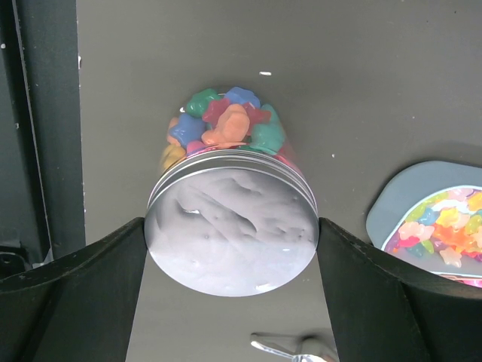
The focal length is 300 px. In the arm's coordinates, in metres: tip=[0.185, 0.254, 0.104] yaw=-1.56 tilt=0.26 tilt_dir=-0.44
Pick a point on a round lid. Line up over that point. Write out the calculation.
Round lid: pixel (231, 231)
Going straight down, the gripper lands at: (233, 223)
Gap right in the picture ≈ -0.002 m
Gap up in the picture ≈ 0.009 m, after correcting for the viewing angle (in raw pixels, the point is below the landing spot)
Picture right, in the arm's axes = (cos(yaw), sin(yaw)) = (cos(-1.56), sin(-1.56)) = (0.011, -1.000)
Picture up, in the arm's axes = (-sin(yaw), cos(yaw)) = (1.000, 0.011)
Move = gap right × picture right + gap up × picture up = -0.002 × (0.011, -1.000) + 0.009 × (1.000, 0.011) = (0.009, 0.002) m
Goal = tip + move = (0.185, 0.254) + (0.009, 0.002) = (0.194, 0.256) m
Distance to move = √(0.009² + 0.002²) = 0.009 m
Lined up to begin with (within 0.02 m)? 0.009 < 0.02, so yes
